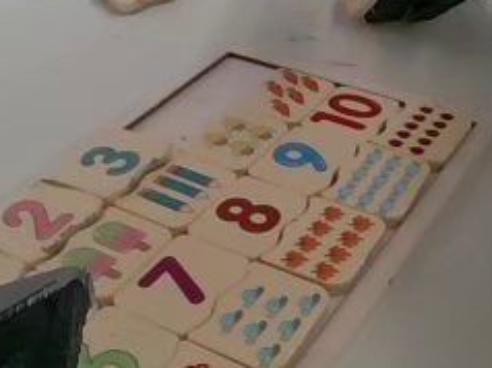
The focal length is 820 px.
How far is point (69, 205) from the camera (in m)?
0.27
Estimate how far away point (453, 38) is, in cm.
37.4
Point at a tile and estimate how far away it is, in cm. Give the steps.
Pixel: (265, 321)
Endpoints: (224, 297), (311, 341)
Size in the image = √((311 − 224)² + (341 − 297)²) = 97 px
Real size ≈ 2.9 cm
Distance = focal length × real size / size in the image = 820 × 2.9 / 97 = 24.5 cm
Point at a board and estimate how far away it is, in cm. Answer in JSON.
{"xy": [242, 232], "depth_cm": 25.8}
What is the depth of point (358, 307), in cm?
23.7
